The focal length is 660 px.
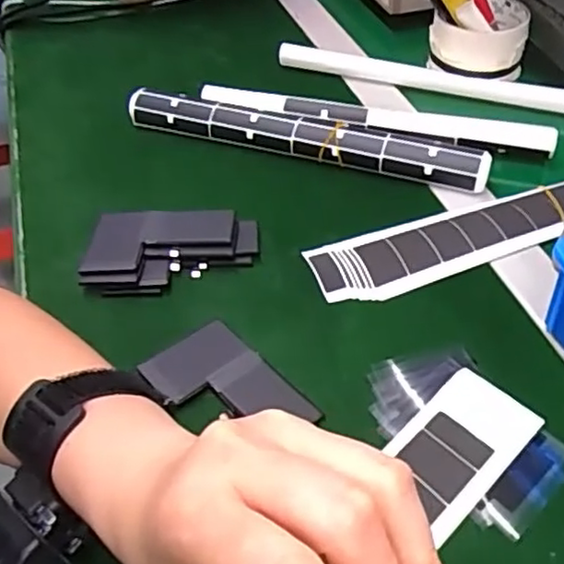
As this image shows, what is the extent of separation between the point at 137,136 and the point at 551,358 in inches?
14.76

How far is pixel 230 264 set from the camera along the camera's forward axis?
446mm

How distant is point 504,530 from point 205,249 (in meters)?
0.24

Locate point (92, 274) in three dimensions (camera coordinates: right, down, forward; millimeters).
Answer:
(-120, -5, 424)

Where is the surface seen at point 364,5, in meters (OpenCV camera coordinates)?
(0.094, -0.317, 0.744)

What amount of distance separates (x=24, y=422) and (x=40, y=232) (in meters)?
0.23

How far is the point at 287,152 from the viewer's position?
0.53 metres

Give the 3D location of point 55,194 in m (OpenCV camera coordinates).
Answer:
(-0.175, -0.068, 0.515)

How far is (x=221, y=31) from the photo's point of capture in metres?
0.71

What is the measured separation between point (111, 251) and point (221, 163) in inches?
5.83

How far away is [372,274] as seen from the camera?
0.43 metres

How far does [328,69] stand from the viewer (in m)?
0.62

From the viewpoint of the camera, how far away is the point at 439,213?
47.0 cm

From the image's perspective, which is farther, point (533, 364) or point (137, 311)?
point (137, 311)

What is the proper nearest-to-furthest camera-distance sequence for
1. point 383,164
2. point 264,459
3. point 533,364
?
point 264,459
point 533,364
point 383,164

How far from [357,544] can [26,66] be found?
24.50 inches

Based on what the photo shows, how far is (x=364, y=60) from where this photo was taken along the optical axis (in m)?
0.61

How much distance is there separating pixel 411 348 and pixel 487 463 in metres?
0.09

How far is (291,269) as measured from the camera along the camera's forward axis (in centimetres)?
44.7

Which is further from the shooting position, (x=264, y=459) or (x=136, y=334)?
(x=136, y=334)

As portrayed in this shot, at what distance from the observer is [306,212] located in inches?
18.94

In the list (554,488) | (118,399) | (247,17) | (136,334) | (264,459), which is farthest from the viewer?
(247,17)
